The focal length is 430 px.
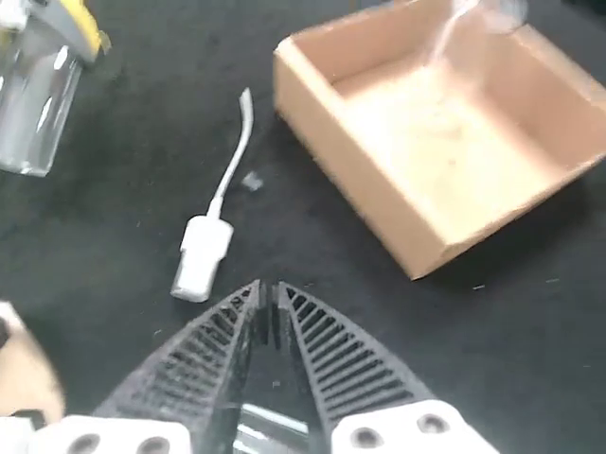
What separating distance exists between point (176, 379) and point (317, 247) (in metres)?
0.168

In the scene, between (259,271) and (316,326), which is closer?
(316,326)

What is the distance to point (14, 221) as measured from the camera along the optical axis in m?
0.239

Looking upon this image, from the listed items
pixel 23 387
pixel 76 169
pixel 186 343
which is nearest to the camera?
pixel 186 343

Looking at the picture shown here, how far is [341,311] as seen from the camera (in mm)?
237

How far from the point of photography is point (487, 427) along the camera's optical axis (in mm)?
217

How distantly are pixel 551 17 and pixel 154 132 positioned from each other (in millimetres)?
341

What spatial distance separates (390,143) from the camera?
28.5cm

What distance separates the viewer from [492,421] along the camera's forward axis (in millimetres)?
219

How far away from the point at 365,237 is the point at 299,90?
9.6cm

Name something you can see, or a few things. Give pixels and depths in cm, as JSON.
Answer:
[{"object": "box", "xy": [445, 141], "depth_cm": 28.9}]

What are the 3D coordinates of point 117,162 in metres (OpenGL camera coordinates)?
(-0.108, 0.036, -0.258)

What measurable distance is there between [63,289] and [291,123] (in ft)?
0.543

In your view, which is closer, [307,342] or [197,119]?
[307,342]

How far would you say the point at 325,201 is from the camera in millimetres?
266

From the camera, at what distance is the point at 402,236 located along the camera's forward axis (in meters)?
0.231

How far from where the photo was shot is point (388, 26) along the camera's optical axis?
0.299 meters

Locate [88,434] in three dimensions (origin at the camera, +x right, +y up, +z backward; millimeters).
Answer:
(-36, -36, -73)
